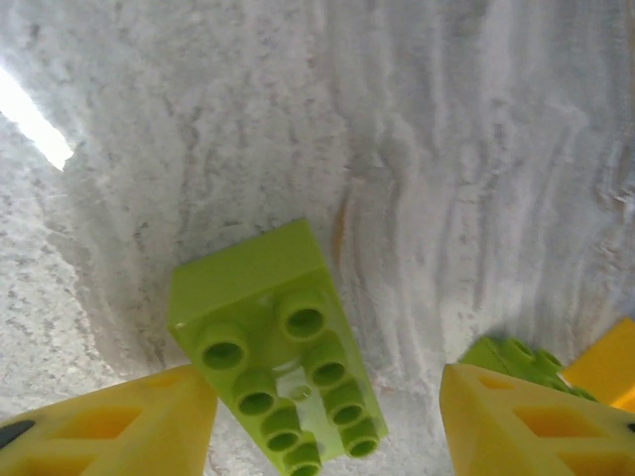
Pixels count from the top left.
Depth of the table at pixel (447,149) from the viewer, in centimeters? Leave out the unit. 8.7
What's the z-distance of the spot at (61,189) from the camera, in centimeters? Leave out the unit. 7.2
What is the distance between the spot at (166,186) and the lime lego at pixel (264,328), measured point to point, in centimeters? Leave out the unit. 3.4
